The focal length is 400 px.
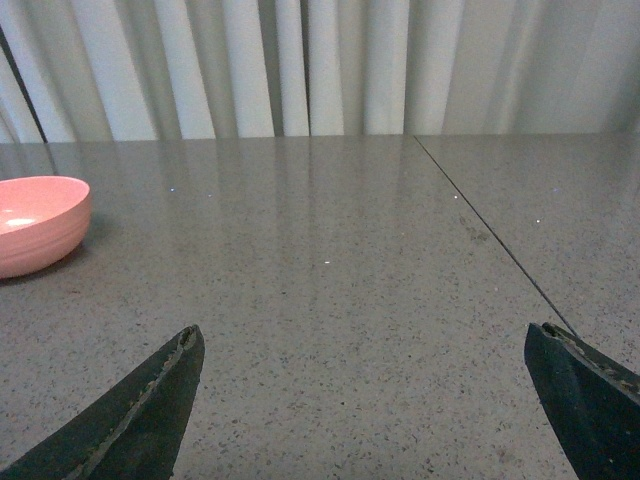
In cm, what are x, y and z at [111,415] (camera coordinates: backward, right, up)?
(-6.8, -3.6, -2.9)

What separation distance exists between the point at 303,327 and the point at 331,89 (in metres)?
0.521

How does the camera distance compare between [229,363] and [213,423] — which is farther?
[229,363]

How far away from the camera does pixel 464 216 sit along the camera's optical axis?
43.3 cm

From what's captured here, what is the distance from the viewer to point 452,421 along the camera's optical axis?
216mm

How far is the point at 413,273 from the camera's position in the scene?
0.341 metres

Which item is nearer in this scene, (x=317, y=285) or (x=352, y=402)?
(x=352, y=402)

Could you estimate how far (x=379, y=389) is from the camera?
236 mm

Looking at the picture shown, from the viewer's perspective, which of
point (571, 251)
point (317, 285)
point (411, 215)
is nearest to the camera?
point (317, 285)

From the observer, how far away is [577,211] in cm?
44.2

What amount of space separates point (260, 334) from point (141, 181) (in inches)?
14.49

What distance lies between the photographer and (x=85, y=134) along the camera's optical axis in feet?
2.429

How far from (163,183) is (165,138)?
0.258 m

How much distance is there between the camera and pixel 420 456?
0.200 m

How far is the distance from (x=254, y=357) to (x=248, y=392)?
0.092 feet

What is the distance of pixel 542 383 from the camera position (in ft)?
0.306

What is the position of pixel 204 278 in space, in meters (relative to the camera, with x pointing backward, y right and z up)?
(-0.337, -0.098, -0.029)

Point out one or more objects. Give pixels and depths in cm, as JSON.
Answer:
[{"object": "bowl", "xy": [40, 223], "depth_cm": 30.8}]
